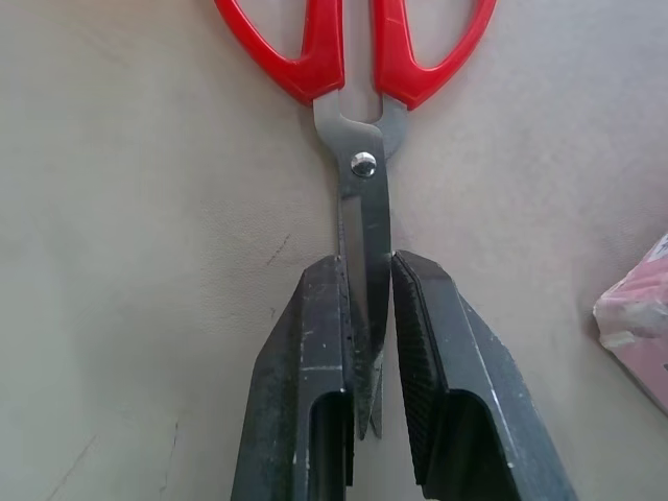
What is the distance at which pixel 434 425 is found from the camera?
0.063m

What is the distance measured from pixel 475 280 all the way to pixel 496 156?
34 millimetres

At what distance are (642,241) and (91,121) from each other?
147 millimetres

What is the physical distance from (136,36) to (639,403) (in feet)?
0.527

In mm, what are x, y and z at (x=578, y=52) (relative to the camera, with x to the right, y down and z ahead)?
(69, -56, 114)

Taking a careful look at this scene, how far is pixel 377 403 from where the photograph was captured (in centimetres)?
9.6

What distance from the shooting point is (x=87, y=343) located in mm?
97

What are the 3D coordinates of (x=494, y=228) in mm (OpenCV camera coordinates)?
(43, -6, 110)

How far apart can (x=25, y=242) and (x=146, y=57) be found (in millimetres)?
54

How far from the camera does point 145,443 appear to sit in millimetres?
95

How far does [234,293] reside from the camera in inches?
3.96

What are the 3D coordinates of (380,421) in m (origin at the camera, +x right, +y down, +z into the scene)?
(0.011, 0.040, 0.096)

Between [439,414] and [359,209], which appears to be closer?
[439,414]

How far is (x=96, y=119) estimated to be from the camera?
3.96 inches

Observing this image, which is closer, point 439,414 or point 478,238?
point 439,414

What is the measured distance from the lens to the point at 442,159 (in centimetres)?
10.9

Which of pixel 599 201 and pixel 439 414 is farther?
pixel 599 201

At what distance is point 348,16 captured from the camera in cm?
10.4

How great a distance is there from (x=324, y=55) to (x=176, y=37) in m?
0.038

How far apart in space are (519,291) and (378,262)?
40 mm

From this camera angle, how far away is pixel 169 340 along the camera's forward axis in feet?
0.322
